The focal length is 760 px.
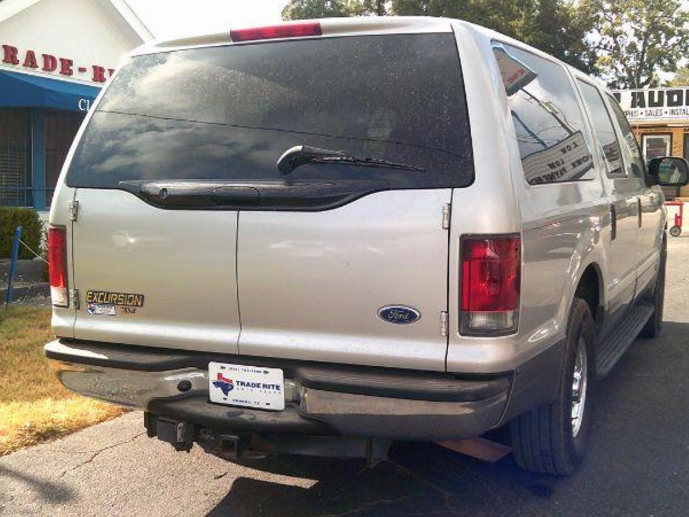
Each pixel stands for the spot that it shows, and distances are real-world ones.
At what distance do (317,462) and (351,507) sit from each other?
566mm

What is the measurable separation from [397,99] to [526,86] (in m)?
0.80

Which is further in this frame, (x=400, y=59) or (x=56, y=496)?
(x=56, y=496)

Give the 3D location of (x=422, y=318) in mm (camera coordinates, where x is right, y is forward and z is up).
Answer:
(287, 2815, -223)

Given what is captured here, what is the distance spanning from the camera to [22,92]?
11837 mm

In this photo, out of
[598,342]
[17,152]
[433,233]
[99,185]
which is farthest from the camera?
[17,152]

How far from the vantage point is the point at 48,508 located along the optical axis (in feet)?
11.8

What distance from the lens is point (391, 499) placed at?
3.61 metres

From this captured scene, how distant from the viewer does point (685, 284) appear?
33.3 ft

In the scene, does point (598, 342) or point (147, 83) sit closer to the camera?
point (147, 83)

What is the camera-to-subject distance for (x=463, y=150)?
9.40 ft

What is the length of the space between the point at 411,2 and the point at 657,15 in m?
13.0

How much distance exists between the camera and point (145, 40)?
50.7 ft

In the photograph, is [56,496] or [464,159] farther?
[56,496]

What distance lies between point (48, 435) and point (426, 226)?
296 centimetres

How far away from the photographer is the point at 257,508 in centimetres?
355

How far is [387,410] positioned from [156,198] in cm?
130

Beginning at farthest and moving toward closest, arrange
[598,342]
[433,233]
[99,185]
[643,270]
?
[643,270]
[598,342]
[99,185]
[433,233]

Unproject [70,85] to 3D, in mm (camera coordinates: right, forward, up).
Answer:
(-4672, 12964, 2945)

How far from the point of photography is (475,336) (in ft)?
9.16

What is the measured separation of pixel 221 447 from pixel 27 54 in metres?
11.5

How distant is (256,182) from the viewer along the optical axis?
307cm

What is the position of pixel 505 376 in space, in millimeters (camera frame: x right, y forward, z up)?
(601, 2848, -441)
